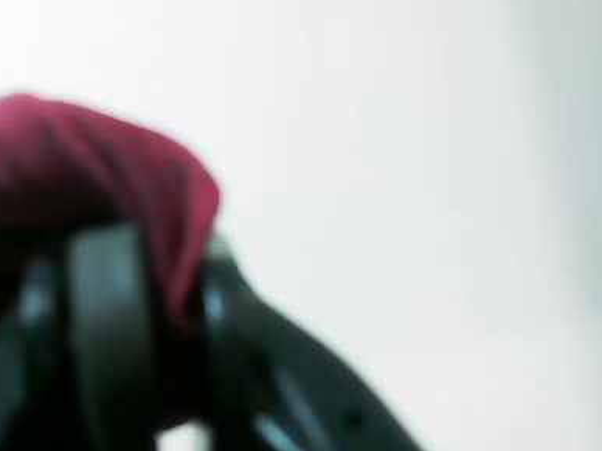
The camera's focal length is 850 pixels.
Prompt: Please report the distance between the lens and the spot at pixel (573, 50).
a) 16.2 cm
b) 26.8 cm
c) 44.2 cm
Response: c

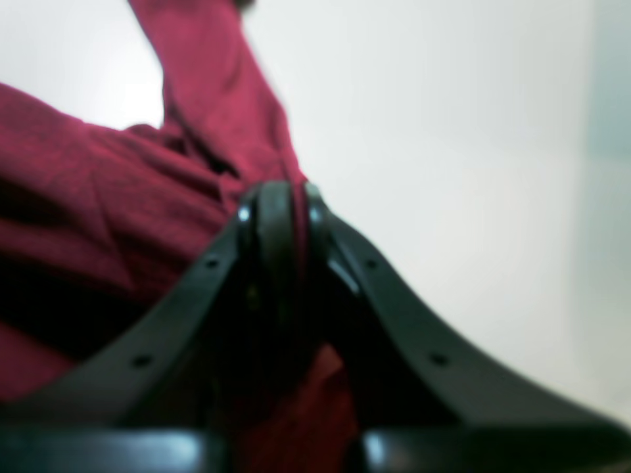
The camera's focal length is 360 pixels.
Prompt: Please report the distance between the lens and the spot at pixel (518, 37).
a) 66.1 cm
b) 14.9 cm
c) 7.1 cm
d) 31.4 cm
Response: d

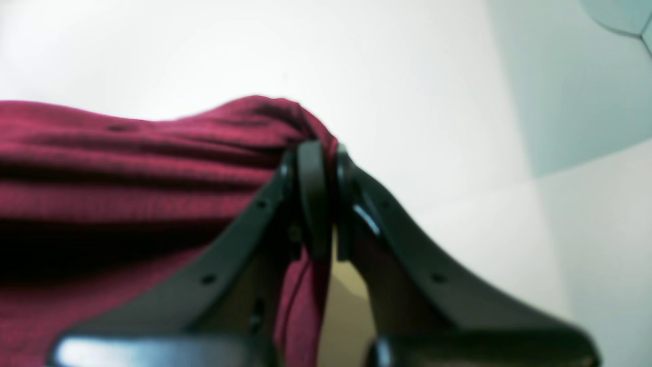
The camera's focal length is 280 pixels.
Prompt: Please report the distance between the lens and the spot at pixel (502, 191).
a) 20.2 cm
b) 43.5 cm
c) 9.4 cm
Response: a

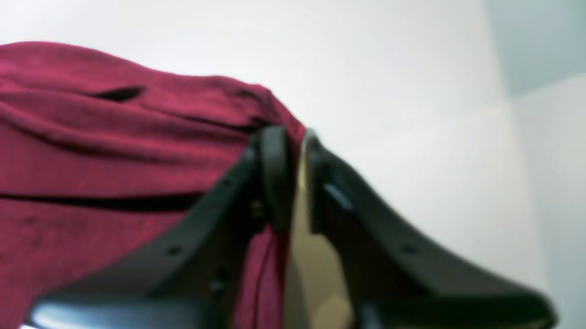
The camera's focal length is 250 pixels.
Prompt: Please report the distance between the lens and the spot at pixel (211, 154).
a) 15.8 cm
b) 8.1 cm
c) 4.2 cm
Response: a

